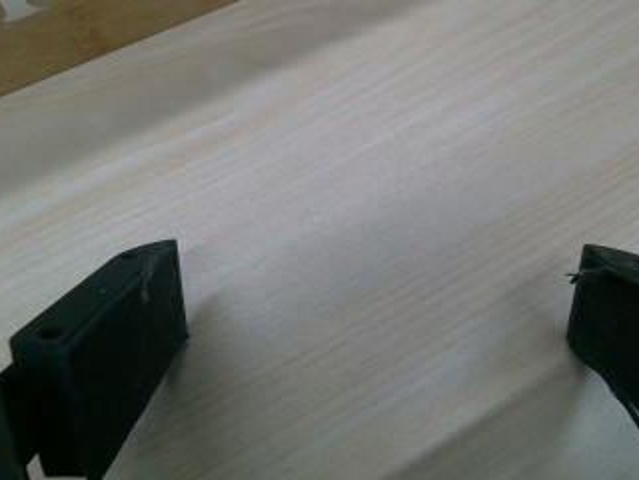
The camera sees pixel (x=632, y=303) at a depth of 71 mm.
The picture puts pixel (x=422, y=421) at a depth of 90 mm.
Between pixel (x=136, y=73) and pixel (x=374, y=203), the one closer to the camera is pixel (x=374, y=203).
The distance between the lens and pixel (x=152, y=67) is 137 mm.
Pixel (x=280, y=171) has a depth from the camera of 118 mm.
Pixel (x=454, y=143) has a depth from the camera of 120 mm.
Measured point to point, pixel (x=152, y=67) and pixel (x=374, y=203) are 83 mm apart.
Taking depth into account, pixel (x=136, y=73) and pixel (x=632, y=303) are 142 mm apart.
